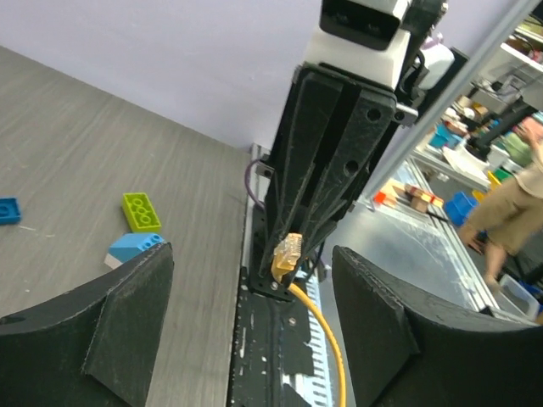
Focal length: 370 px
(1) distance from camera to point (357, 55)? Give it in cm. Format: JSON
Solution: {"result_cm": 21.3}
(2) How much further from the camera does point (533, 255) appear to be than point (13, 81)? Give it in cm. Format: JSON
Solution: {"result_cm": 295.7}
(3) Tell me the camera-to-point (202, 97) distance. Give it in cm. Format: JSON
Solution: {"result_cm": 73.8}
